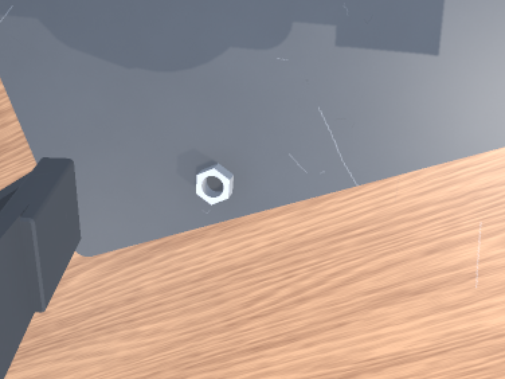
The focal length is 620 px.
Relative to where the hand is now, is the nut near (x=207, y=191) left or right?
left

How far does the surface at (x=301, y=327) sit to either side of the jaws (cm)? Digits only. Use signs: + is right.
1.4

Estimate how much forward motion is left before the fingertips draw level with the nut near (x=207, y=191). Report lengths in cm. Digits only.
14.9

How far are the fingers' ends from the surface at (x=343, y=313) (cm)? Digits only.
19.1

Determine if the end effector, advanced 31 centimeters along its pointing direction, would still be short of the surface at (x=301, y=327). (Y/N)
N.

